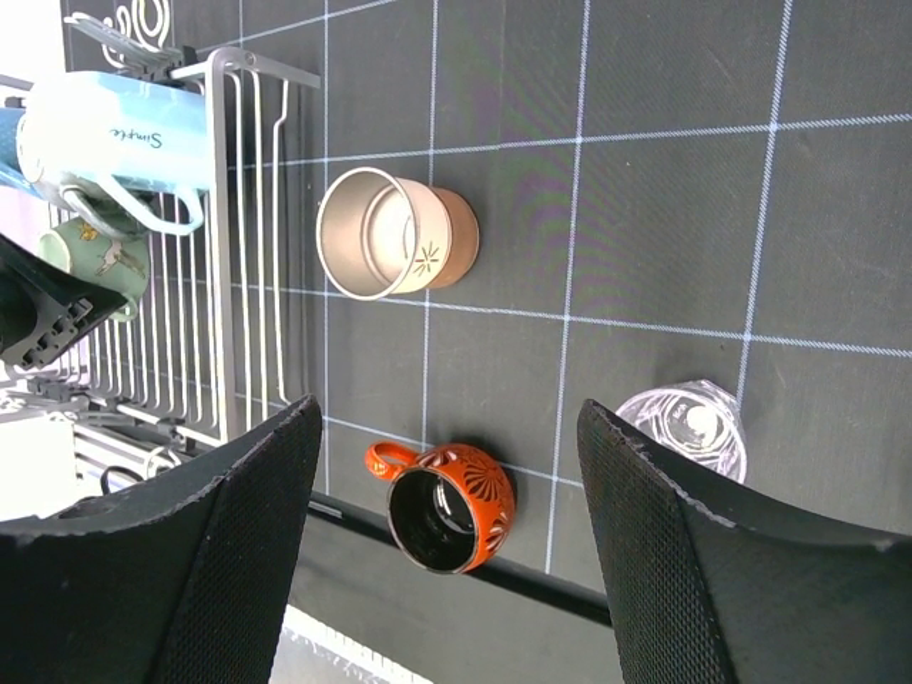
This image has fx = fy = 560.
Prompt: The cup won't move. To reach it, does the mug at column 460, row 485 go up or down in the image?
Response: Up

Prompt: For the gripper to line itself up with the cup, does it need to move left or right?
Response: Left

